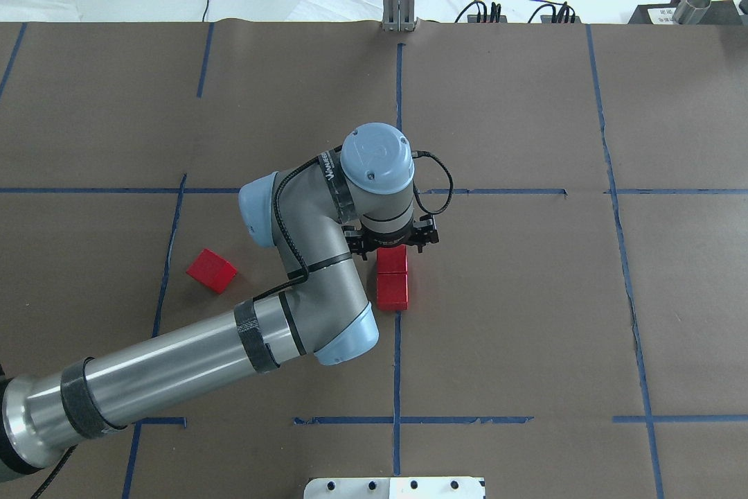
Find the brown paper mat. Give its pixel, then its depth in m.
(636, 283), 0.835 m
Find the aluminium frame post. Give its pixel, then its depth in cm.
(397, 15), 99.2 cm
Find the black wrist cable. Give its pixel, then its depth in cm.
(415, 154), 92.8 cm
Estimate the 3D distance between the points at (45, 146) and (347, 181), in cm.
76.4
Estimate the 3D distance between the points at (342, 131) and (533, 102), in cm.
38.7
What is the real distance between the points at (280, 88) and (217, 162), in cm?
20.2
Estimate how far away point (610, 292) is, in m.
0.830
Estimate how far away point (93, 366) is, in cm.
47.7
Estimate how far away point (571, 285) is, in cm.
83.4
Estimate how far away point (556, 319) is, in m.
0.818
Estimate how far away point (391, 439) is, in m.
0.746
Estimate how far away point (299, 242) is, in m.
0.518
